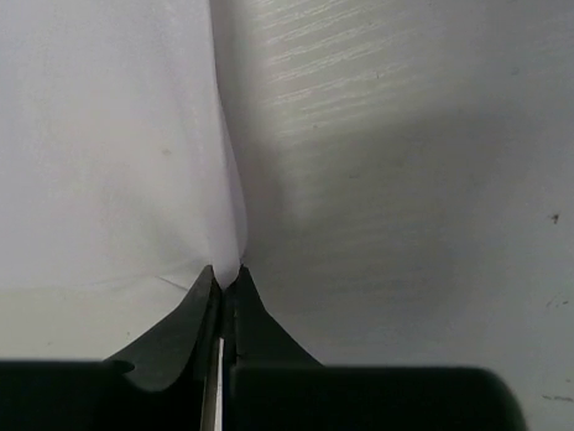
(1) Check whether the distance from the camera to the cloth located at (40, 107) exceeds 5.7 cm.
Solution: Yes.
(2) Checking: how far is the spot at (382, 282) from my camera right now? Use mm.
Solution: The depth of the spot at (382, 282) is 144 mm.
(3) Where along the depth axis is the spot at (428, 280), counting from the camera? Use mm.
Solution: From where the picture was taken, the spot at (428, 280) is about 141 mm away.
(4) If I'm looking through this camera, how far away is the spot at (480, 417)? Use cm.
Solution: The depth of the spot at (480, 417) is 3.3 cm.
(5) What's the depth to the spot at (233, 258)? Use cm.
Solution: The camera sees the spot at (233, 258) at a depth of 14.6 cm.
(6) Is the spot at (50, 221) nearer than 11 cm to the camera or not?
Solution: No.
